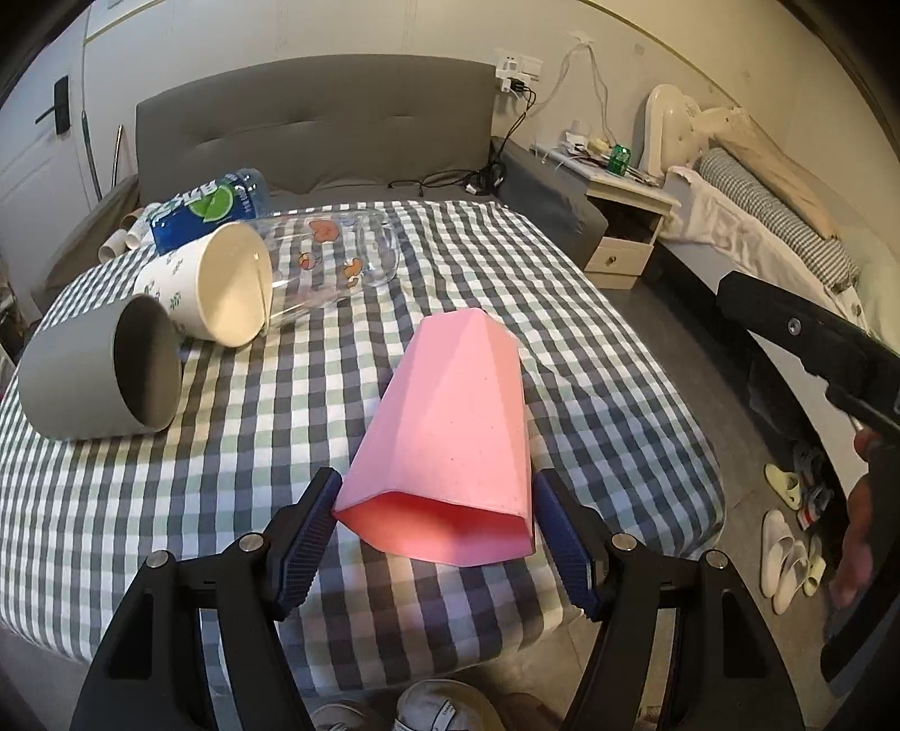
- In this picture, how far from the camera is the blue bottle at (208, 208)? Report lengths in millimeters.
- 214 mm
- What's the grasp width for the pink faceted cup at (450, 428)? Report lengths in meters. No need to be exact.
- 0.05 m
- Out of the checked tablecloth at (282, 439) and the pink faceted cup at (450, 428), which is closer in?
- The pink faceted cup
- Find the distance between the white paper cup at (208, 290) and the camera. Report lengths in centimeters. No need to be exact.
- 15 cm
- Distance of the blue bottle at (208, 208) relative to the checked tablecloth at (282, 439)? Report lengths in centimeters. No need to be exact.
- 21 cm
